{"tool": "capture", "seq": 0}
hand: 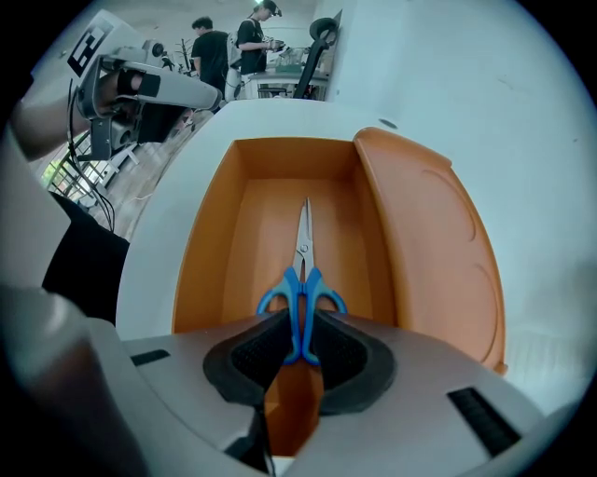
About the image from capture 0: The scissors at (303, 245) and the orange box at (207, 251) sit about 9.4 cm from each other.
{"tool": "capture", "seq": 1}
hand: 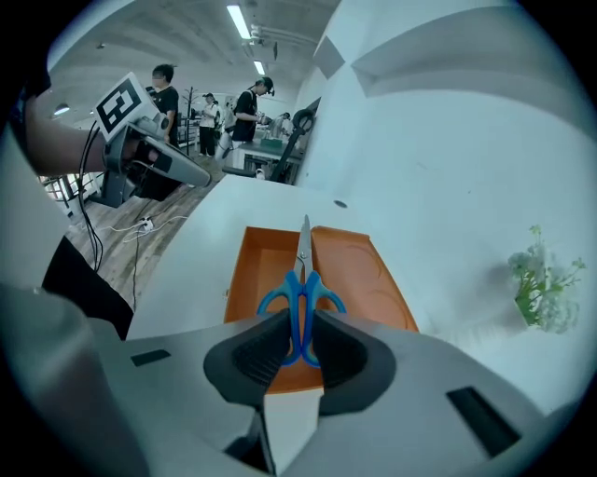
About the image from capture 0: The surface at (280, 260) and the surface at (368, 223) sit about 10.4 cm from each other.
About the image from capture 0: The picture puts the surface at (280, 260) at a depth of 14.6 cm.
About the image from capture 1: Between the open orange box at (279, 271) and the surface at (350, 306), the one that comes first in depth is the surface at (350, 306).
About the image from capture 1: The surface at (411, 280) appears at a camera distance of 35.8 cm.
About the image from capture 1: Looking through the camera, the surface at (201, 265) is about 23.9 cm away.
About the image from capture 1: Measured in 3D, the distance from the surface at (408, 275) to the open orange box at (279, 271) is 39.8 cm.
